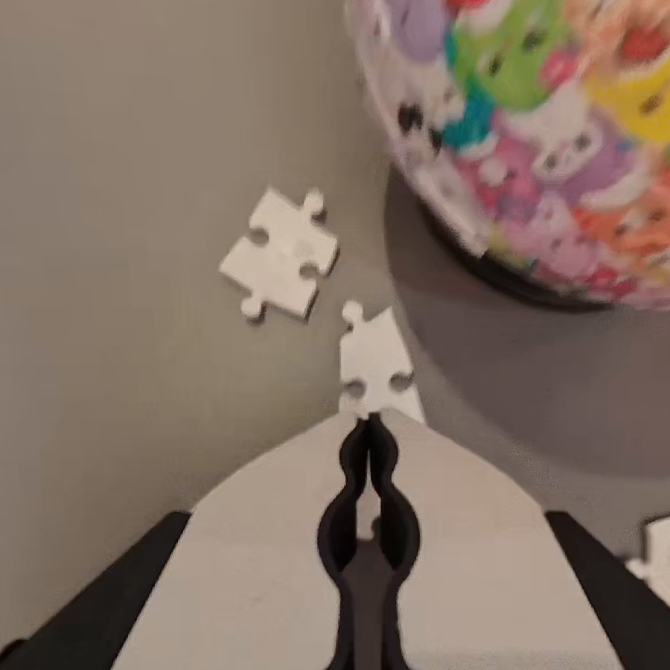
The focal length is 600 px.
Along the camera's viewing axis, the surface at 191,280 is 18 cm out.
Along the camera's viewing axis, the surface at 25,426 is 17 cm out.
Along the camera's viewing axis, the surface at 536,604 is 7 cm out.
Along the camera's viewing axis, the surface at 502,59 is 9 cm out.
